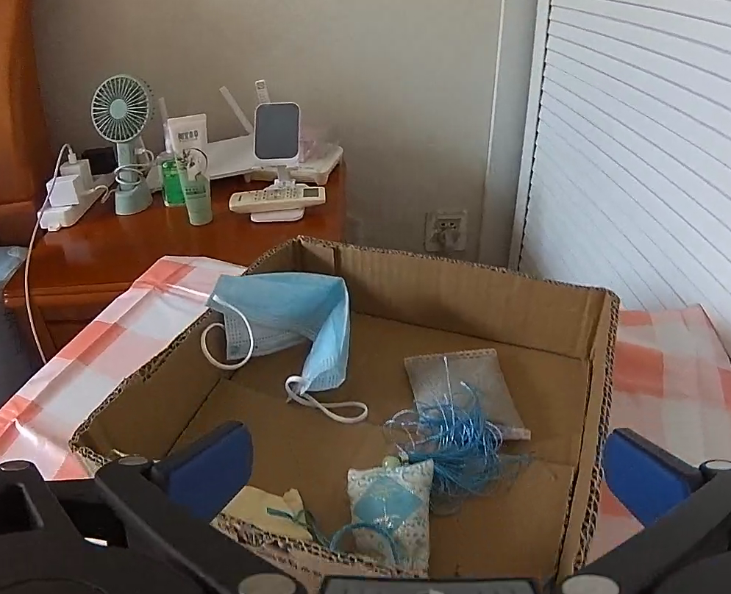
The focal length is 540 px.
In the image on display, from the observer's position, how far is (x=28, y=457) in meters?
0.340

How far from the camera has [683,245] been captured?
0.485 meters

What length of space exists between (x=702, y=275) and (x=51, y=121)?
1.104m

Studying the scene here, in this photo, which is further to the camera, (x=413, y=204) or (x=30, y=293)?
(x=413, y=204)

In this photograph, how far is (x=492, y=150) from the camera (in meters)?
0.993

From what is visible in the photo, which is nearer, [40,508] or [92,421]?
[40,508]

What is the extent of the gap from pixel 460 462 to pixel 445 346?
0.416ft

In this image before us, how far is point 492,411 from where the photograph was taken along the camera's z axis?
0.328 metres

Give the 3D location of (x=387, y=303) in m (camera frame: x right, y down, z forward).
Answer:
(0.018, 0.005, 0.438)

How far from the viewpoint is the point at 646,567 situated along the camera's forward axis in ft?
0.184

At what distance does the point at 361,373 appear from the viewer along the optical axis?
391 mm

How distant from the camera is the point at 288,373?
1.267 ft

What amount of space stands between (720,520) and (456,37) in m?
0.965

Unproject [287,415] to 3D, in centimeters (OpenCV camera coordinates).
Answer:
(-5.1, 7.7, 34.9)

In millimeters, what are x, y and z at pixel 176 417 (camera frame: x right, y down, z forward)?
(-124, 77, 335)

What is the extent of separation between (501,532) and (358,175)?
0.849 metres

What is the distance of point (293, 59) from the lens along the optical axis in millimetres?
902

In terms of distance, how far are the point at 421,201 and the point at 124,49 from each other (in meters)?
0.651

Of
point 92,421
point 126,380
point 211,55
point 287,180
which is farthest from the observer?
point 211,55

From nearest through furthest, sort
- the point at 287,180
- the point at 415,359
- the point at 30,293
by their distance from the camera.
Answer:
the point at 415,359 → the point at 30,293 → the point at 287,180

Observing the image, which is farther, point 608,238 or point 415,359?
point 608,238

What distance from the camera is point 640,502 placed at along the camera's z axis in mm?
104

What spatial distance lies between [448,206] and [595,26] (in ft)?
1.648
